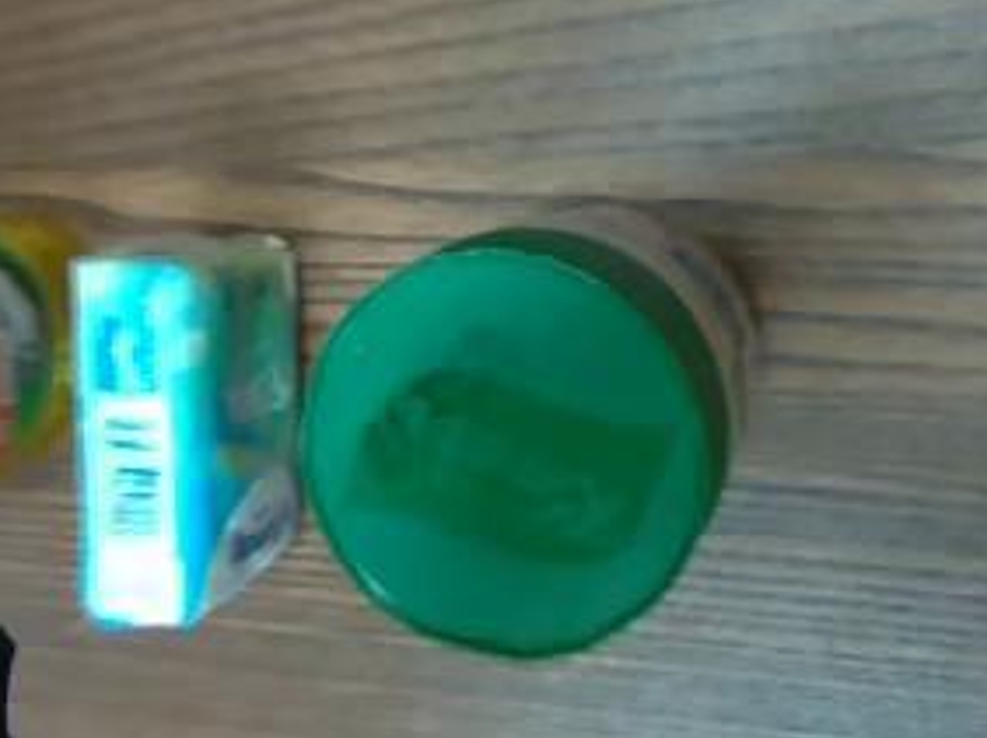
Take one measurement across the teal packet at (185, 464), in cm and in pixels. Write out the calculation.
Physical size ~ 7.7 cm
Endpoints: (185, 243), (185, 624)
Size in pixels = 624 - 243 = 381 px
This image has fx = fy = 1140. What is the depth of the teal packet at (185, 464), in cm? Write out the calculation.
Depth = focal length * physical size / size in pixels = 1140 * 7.7 / 381 = 23.0 cm
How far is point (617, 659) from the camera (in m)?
0.263
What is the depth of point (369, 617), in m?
0.276
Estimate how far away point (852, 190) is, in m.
0.238
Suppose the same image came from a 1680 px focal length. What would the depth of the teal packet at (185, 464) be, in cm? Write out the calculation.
Depth = focal length * physical size / size in pixels = 1680 * 7.7 / 381 = 34.0 cm
